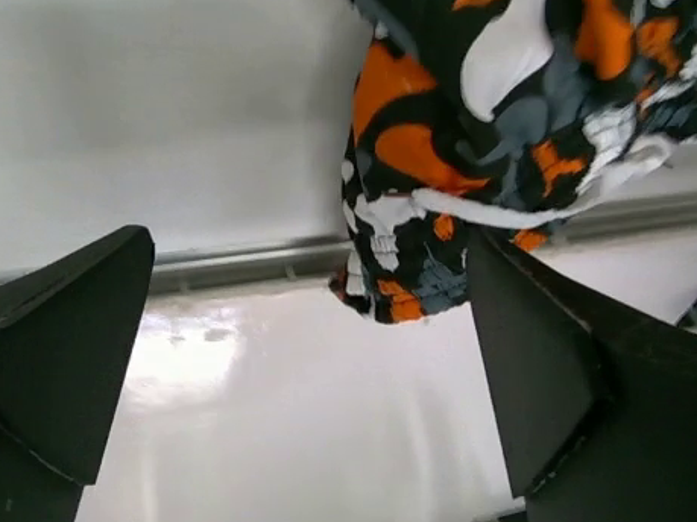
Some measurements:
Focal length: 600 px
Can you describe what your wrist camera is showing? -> A piece of black, orange, grey and white patterned cloth with a white cord hangs near two dark gripper fingers, with glossy white surfaces and a grey metallic strip behind it.
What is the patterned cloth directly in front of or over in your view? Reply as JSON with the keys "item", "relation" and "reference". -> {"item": "patterned cloth", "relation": "in front of", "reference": "grey metallic strip between white surfaces"}
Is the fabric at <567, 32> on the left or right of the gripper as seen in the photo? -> right
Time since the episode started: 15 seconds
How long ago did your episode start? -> 15 seconds ago
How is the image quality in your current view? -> The image is somewhat soft and grainy, with a bright glare on the white surface at the lower left.
